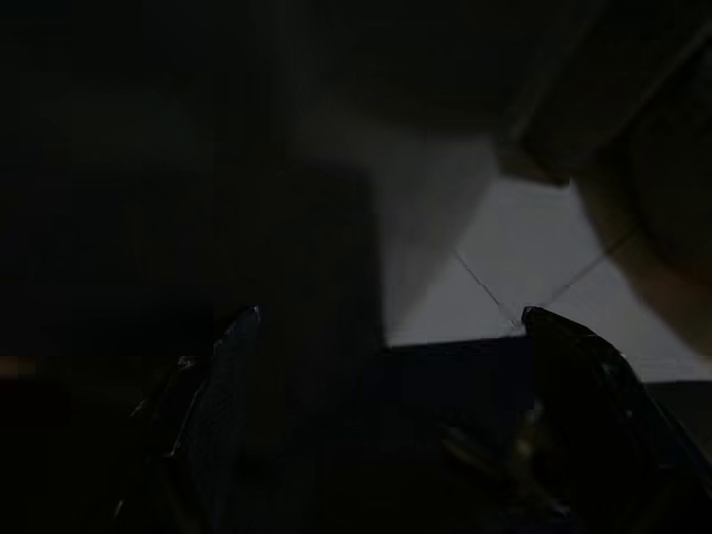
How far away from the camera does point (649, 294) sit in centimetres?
84.1

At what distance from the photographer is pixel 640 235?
0.89 metres

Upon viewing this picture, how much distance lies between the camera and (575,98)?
2.692ft

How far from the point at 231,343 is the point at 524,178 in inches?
36.56

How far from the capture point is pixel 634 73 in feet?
2.56

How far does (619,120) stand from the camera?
0.80m

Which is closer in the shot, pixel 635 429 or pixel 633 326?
pixel 635 429

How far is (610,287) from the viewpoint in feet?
2.76

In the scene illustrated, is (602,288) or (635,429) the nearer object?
(635,429)

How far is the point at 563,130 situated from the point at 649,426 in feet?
3.01

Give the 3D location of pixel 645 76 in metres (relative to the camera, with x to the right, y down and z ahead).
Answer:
(0.510, -0.342, 0.773)

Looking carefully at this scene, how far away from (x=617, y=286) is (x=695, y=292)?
161 millimetres

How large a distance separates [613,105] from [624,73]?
0.180 ft

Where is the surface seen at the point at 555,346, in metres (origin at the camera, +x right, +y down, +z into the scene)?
(0.045, 0.018, 0.100)

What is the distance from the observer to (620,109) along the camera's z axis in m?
0.79

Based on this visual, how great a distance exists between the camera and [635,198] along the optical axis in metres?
0.90

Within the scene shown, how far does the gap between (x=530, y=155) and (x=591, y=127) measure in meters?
0.15

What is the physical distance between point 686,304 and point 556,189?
1.081 feet

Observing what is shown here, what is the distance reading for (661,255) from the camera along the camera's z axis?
873mm

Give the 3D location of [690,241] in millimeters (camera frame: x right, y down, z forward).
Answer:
(631, -51, 830)
